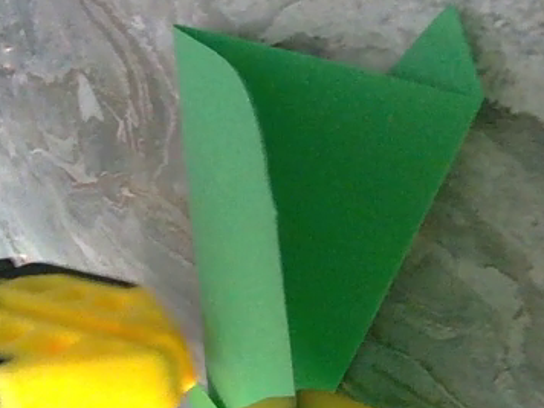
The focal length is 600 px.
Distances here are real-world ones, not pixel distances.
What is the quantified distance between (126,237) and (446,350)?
5.70 inches

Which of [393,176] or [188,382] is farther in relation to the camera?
[188,382]

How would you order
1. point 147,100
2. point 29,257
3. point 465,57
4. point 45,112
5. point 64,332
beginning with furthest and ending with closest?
point 29,257 > point 45,112 > point 147,100 > point 64,332 > point 465,57

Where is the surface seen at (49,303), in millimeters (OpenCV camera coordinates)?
(-60, 27, 163)

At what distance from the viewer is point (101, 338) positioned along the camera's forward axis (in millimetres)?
144

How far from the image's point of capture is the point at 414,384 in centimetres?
11.9

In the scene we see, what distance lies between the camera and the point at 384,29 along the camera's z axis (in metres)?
0.100

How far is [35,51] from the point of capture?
0.813 feet

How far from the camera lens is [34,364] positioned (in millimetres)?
129

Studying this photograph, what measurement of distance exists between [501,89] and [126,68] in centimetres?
12.9

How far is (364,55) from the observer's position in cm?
10.5

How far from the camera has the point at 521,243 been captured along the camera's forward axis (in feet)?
0.296

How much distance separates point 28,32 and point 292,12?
174 mm

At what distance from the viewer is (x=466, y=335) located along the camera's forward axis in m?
0.104

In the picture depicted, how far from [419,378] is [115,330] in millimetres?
77

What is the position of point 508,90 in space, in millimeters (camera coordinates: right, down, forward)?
(34, -16, 85)

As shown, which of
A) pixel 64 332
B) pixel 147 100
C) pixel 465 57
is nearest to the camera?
pixel 465 57

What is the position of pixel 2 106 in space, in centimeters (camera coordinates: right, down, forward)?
(-14.1, -5.1, 31.6)

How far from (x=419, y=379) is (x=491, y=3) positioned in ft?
0.237

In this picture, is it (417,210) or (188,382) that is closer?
(417,210)

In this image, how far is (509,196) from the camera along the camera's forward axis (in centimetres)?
9.0
